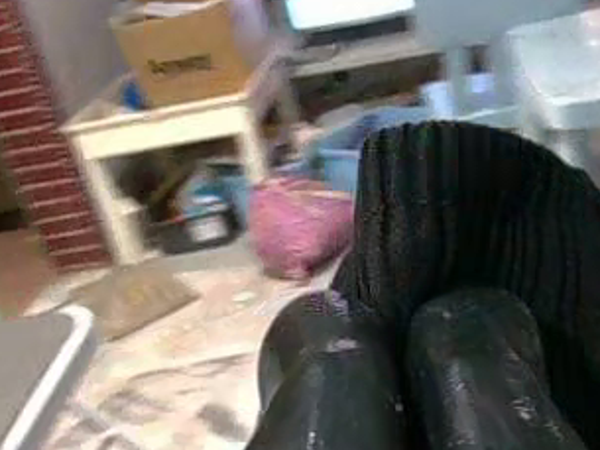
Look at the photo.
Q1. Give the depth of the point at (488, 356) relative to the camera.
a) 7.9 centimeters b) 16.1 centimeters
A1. a

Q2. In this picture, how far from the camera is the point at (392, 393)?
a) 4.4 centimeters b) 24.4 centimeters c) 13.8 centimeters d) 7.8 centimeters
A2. d

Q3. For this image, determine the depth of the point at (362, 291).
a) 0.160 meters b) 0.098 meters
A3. b

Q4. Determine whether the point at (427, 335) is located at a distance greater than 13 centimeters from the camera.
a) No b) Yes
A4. a

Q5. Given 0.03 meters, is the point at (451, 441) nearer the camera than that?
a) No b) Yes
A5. a

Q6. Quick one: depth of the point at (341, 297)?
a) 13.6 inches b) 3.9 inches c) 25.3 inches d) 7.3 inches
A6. b

